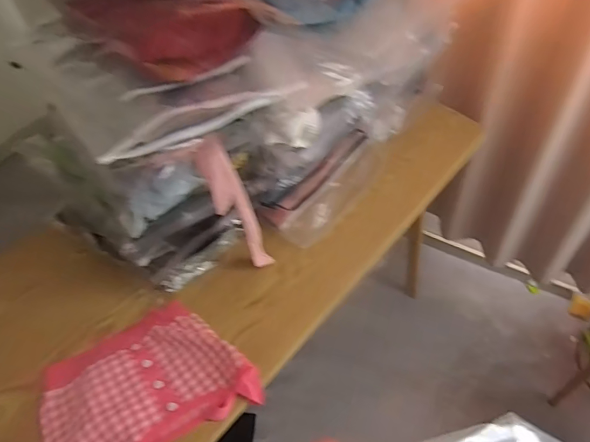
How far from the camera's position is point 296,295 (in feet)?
2.552

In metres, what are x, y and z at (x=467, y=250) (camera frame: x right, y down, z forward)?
(0.603, 0.106, 1.472)

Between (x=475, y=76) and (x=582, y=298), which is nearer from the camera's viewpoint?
(x=475, y=76)

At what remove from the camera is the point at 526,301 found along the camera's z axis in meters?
1.582

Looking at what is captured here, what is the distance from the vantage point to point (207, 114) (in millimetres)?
576

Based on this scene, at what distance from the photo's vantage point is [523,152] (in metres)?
1.100

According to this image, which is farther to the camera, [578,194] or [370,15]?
[578,194]

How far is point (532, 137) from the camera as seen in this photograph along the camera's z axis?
1.059m

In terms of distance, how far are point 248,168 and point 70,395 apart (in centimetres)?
47.2

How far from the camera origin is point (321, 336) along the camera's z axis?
151.2cm

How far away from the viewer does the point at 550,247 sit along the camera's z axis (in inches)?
50.25

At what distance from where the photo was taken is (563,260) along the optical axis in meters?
1.284

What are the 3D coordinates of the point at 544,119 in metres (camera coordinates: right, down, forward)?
(0.586, -0.234, 1.010)

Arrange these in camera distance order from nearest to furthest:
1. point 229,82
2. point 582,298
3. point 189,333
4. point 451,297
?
point 229,82 → point 189,333 → point 582,298 → point 451,297

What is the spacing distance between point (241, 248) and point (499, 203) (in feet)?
2.738

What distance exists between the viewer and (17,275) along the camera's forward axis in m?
0.850

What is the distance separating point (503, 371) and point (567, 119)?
97.8 cm

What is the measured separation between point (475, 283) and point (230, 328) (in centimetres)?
124.7

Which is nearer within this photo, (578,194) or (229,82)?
(229,82)

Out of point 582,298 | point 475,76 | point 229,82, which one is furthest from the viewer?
point 582,298

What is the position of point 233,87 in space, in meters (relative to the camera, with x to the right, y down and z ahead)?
(-0.087, -0.189, 0.642)

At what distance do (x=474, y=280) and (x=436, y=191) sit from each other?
90.5 centimetres

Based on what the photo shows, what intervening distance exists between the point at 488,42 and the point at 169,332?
912mm
